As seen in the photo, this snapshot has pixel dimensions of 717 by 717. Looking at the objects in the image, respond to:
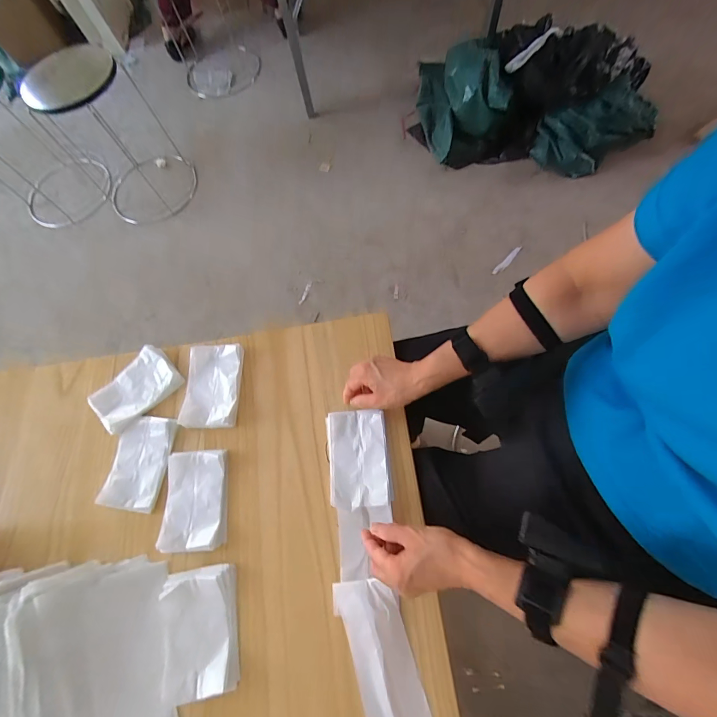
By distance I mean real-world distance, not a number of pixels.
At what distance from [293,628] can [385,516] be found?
17.7 centimetres

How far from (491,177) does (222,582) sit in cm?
128.6

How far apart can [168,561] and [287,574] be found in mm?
160

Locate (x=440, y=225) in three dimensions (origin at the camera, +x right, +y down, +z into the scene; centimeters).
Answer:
(26.0, -42.2, 115.5)

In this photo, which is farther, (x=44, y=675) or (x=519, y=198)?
(x=519, y=198)

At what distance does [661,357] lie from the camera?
0.280 metres

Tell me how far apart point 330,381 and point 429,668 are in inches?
15.07

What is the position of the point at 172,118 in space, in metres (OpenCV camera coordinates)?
(-0.706, -0.909, 1.380)

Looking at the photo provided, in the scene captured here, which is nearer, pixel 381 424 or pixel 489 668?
pixel 381 424

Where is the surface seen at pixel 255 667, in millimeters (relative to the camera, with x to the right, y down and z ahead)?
(-122, 368, 433)

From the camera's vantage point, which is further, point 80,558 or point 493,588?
point 80,558

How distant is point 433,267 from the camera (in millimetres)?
1147

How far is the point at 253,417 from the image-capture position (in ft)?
1.764

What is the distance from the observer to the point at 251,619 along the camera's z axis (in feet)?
1.490

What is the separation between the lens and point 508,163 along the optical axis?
1.193 metres

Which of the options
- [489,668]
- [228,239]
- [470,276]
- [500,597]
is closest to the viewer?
[500,597]

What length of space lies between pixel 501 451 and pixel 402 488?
15.8cm

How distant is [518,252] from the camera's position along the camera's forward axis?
1.121 m

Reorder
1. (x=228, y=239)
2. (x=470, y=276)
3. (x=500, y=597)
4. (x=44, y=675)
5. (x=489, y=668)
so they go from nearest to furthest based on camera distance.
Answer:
(x=500, y=597) < (x=44, y=675) < (x=489, y=668) < (x=470, y=276) < (x=228, y=239)

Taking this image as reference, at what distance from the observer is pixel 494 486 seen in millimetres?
490

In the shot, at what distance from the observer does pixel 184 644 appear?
1.454 ft

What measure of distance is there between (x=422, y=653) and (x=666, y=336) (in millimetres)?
440

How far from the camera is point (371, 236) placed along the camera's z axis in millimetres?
1140
